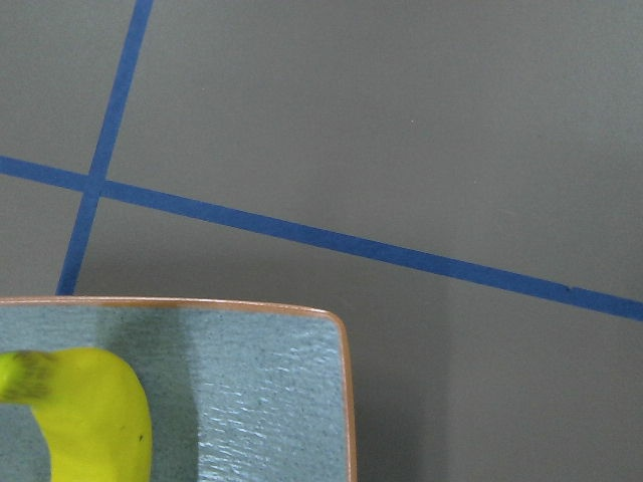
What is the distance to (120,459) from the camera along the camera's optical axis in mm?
197

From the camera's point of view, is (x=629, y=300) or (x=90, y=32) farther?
(x=90, y=32)

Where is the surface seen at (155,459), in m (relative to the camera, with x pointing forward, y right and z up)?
(0.226, -0.081, -0.105)

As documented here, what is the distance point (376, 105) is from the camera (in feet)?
0.88

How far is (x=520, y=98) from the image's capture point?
0.27m

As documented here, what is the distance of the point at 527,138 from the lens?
26.3cm

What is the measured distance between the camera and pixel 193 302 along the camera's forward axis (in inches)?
7.95

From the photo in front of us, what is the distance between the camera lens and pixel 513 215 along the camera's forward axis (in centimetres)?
26.0

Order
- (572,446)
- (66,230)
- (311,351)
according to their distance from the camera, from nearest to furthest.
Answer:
(311,351) → (572,446) → (66,230)

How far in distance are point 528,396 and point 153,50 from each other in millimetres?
290

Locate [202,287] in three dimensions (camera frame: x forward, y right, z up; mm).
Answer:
(264, -67, -25)

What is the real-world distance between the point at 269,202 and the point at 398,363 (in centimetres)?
11.5

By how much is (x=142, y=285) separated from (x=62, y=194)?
72mm

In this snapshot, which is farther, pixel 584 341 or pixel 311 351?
pixel 584 341

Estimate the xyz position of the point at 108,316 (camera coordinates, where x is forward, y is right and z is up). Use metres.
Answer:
(0.207, -0.095, -0.033)

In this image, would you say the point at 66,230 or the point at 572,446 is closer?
the point at 572,446

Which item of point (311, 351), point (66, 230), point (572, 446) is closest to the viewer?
point (311, 351)

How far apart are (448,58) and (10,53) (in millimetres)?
261

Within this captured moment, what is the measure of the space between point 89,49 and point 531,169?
267mm

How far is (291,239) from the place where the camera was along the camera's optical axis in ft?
0.86

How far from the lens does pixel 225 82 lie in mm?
272

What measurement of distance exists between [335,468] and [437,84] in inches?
8.19

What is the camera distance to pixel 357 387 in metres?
0.26
